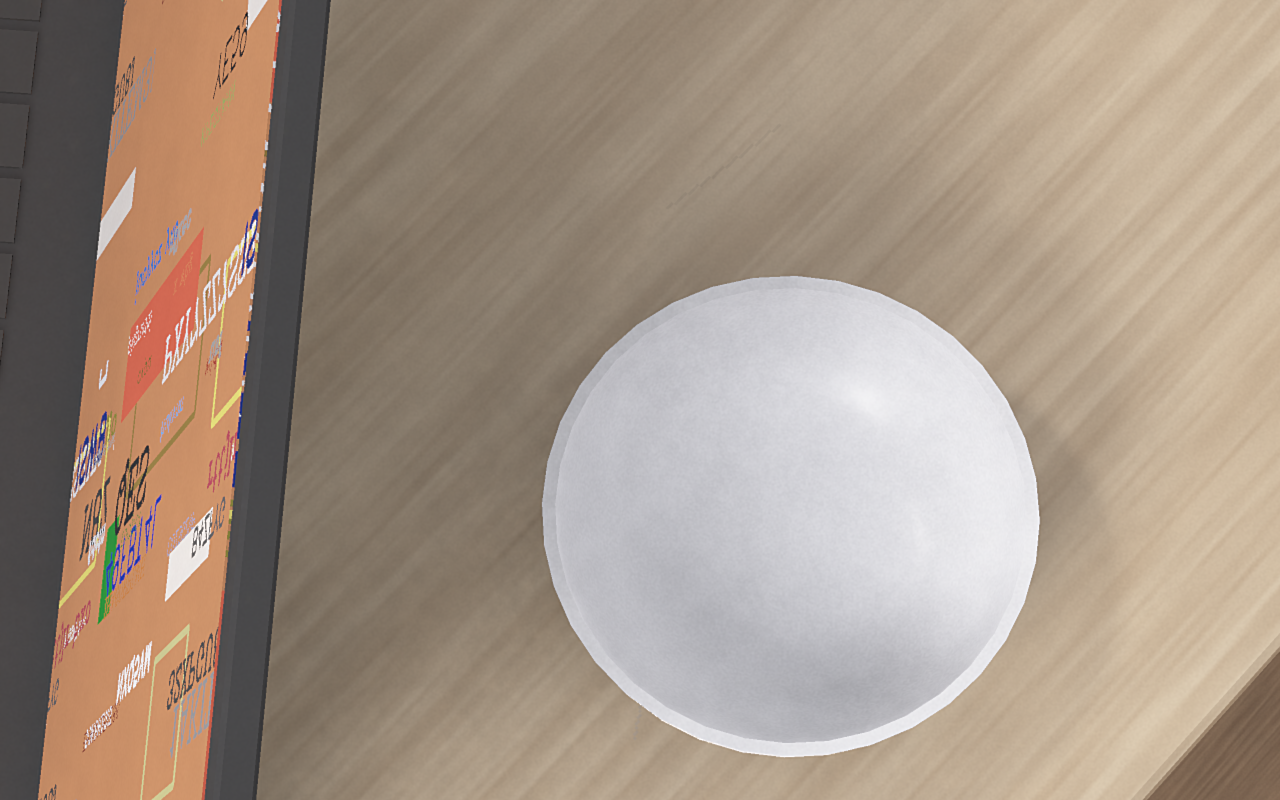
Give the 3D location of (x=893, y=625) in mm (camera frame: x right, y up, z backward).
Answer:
(60, -53, -991)

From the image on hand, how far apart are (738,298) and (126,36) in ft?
0.522

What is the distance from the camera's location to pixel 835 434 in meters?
1.005

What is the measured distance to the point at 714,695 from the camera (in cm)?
97.9

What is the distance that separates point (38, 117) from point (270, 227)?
0.232 metres

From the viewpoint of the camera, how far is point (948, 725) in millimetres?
989

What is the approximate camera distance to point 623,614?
3.225 feet

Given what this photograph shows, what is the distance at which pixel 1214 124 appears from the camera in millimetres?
1034

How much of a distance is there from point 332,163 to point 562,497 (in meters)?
0.111

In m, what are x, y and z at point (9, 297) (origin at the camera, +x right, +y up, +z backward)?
(-0.150, 0.024, -1.001)

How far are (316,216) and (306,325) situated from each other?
0.091ft

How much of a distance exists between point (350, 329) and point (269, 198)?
0.215 m

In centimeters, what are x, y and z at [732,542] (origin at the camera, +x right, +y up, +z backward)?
(2.2, -3.4, -99.7)

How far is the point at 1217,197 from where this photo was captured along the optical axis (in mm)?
1029

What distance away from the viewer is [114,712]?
0.877 meters

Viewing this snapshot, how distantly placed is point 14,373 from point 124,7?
0.305 feet

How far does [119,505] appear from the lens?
0.910 meters

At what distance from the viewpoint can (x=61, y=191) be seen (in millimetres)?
1009
